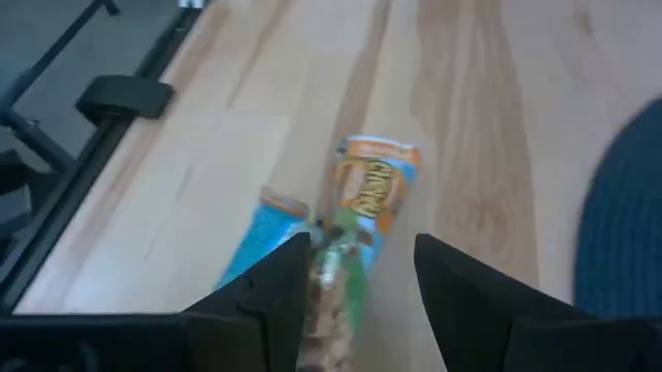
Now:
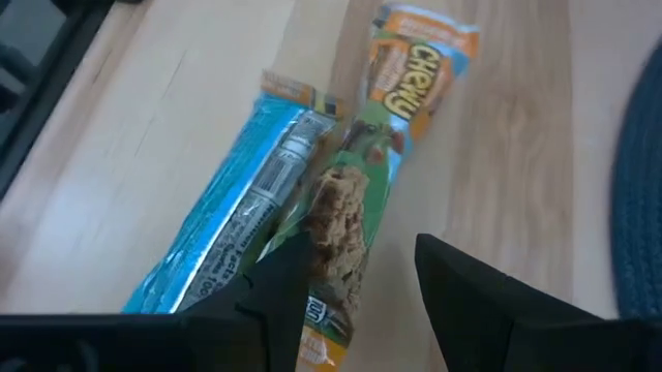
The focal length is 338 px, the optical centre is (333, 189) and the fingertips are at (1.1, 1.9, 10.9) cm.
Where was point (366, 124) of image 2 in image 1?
[339, 226]
